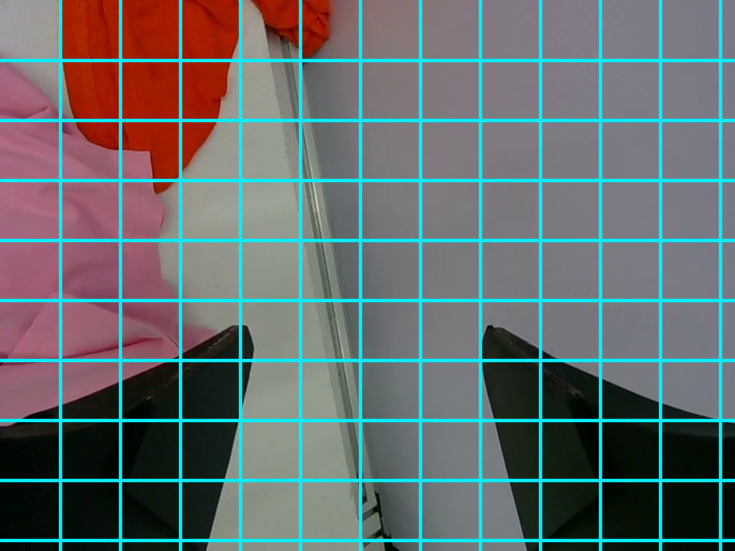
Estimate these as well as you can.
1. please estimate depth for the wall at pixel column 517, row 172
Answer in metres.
About 0.309 meters from the camera.
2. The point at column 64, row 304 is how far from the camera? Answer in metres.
Depth: 0.273 meters.
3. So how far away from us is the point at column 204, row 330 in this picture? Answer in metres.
Depth: 0.368 meters.
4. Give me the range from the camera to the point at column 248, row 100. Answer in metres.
The depth is 0.390 meters.
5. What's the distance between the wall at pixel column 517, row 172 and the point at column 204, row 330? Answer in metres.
It comes to 0.268 meters.
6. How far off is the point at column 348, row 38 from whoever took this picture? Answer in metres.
That's 0.414 meters.
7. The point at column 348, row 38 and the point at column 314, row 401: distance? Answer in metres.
It comes to 0.340 meters.
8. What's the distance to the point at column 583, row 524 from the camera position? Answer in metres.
That's 0.079 meters.
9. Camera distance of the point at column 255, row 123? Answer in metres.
Around 0.393 meters.
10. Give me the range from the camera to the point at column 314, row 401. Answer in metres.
I'd say 0.431 meters.
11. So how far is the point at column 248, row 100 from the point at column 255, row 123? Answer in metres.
Estimated: 0.020 meters.
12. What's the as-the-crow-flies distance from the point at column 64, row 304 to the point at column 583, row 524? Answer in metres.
0.296 meters
